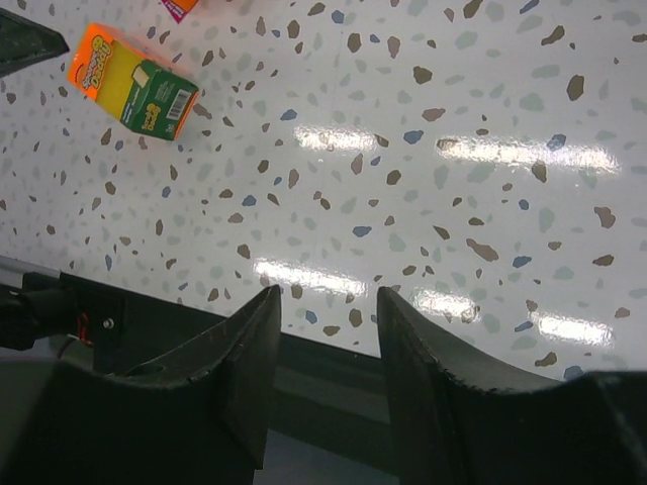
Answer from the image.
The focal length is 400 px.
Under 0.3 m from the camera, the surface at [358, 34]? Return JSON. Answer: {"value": false}
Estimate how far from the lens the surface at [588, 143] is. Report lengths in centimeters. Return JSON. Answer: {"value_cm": 32}
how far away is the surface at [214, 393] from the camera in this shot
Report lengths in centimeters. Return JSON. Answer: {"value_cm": 7}
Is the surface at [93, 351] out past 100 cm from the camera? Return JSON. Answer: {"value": false}
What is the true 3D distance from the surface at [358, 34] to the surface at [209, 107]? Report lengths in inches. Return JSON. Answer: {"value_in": 7}
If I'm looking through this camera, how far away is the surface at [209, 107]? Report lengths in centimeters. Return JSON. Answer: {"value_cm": 46}
